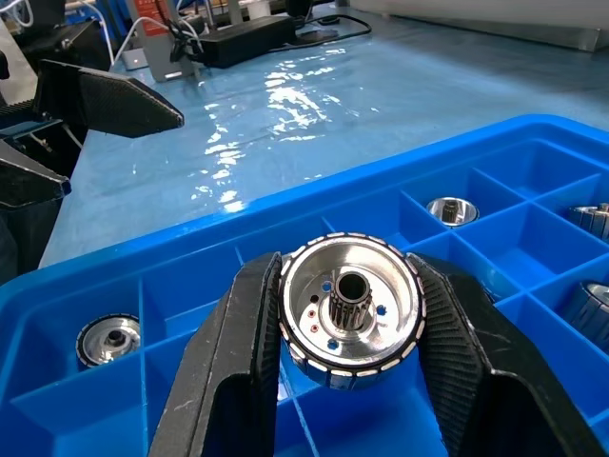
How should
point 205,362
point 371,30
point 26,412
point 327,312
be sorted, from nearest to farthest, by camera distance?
point 205,362
point 327,312
point 26,412
point 371,30

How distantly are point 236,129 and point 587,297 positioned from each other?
0.39 m

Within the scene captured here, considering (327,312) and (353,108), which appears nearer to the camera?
(327,312)

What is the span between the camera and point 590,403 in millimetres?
137

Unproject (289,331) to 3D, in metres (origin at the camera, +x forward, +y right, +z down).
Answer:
(0.082, -0.002, 0.022)

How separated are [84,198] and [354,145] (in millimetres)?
274

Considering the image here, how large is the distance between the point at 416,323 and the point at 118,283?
0.534ft

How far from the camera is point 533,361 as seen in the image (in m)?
0.06

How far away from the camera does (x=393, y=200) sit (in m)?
0.22

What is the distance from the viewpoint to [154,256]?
0.630 ft

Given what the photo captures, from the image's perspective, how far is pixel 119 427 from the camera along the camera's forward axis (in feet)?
0.52

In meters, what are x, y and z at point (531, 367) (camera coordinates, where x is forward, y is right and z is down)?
(0.060, 0.038, 0.022)

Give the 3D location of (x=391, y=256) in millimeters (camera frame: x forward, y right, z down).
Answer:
(88, 22, 6)

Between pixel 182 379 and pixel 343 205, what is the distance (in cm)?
16.3

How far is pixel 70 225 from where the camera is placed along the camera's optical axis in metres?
0.33

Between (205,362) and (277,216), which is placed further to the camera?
(277,216)

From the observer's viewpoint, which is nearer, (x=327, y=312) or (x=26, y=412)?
(x=327, y=312)

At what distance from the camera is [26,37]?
0.531 ft

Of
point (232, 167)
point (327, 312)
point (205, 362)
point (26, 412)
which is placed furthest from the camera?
point (232, 167)

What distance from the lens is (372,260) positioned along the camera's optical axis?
0.297ft

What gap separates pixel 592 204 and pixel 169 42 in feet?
2.20

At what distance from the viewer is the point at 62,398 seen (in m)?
0.16

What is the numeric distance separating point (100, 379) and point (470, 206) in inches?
8.18
